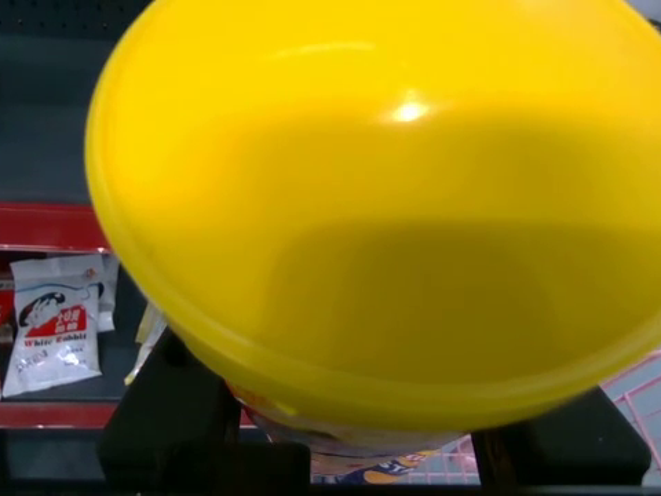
Depth of point <58, 46> from the viewer in m? No need to be exact. 0.53 m.
Depth of point <7, 459> from the viewer in m? No need to be exact. 0.93 m.
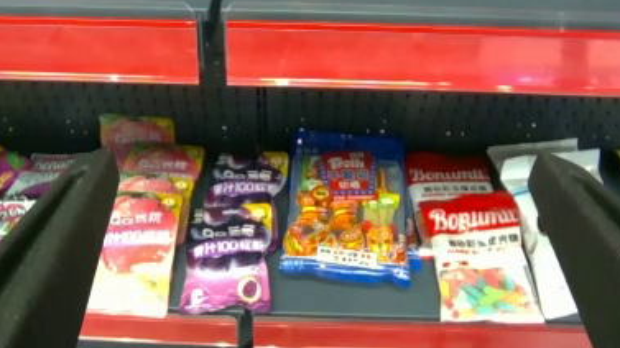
Depth of point <185, 317> from the viewer in m? No need to be exact. 0.63 m.
Depth of point <423, 164> from the viewer in m? No need to be exact. 0.80 m.
